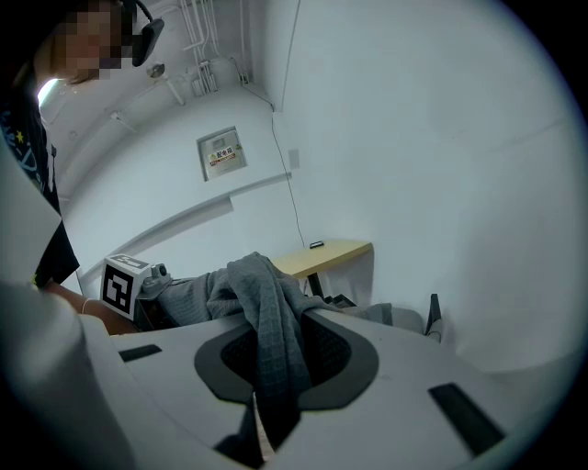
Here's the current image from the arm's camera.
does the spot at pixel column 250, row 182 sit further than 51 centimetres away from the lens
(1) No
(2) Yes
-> 2
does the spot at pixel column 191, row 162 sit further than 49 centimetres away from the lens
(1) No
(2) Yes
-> 2
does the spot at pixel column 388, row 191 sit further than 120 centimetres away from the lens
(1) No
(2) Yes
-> 1
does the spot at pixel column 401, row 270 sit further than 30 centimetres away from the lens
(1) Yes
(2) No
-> 1
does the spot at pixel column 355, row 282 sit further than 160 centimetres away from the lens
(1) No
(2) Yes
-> 1
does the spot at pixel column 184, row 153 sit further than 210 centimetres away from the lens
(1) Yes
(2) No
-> 2
